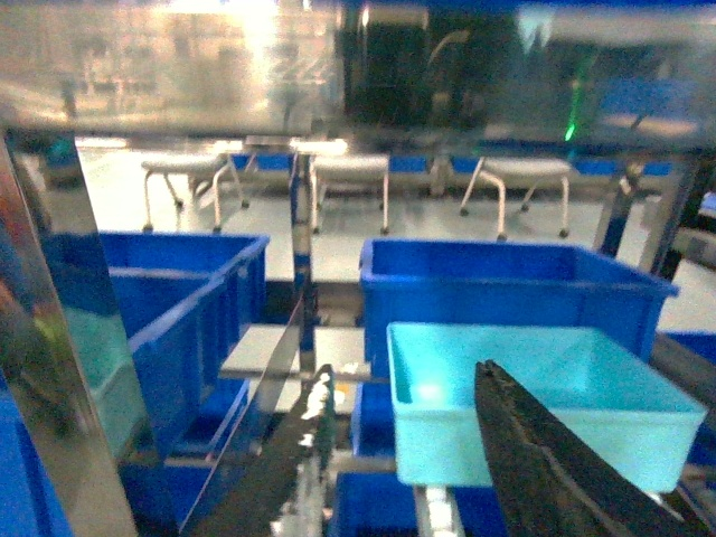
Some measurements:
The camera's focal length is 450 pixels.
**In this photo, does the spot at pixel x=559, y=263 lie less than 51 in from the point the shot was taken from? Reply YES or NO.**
YES

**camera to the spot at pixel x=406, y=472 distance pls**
About 51.2 cm from the camera.

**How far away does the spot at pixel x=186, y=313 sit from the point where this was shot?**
It's 50.1 cm away.

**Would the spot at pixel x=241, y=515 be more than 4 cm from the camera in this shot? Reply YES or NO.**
YES

